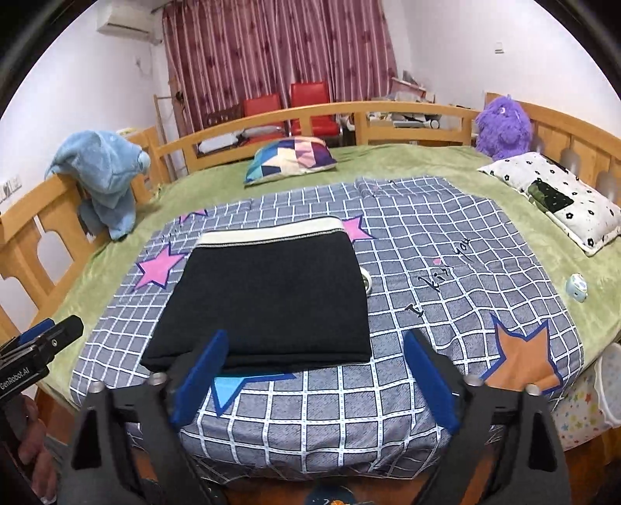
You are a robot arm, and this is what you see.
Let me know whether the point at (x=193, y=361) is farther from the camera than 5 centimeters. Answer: yes
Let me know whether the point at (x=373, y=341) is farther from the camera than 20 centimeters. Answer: yes
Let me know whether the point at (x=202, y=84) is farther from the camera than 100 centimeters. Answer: yes
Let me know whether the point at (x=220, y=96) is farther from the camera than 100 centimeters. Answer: yes
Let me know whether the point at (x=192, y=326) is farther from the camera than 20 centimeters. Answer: yes
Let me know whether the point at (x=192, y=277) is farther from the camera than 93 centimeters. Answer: no
